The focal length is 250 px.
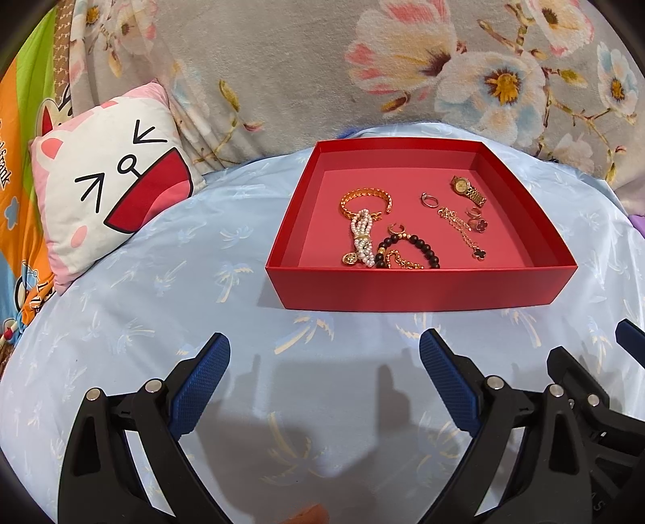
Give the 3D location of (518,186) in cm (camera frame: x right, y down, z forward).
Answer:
(21.2, -8.2, 19.8)

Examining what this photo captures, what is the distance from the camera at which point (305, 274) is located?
157 mm

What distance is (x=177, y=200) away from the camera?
377mm

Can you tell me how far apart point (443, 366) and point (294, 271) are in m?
0.10

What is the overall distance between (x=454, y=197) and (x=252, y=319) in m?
0.26

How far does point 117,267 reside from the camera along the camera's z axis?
10.92 inches

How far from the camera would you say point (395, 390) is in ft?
0.43

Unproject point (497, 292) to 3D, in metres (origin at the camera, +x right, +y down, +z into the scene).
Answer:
(0.125, 0.022, 0.144)

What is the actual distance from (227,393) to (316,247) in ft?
0.50

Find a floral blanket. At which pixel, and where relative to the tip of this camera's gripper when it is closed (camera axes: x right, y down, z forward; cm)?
[322, 60], offset (0.0, -35.2, 16.6)

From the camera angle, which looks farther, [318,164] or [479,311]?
[318,164]

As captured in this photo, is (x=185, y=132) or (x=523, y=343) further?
(x=185, y=132)

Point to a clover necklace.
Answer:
(463, 231)

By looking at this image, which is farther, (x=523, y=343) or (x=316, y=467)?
(x=523, y=343)

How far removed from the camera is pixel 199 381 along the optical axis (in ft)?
0.24

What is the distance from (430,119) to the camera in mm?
342

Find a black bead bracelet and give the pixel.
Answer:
[419,246]

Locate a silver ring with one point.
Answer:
(429,199)

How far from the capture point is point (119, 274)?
0.859 ft

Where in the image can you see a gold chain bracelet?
(365, 199)

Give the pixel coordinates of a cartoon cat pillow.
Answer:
[105,186]

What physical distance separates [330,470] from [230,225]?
29.1cm

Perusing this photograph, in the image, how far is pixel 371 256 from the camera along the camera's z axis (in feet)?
0.71
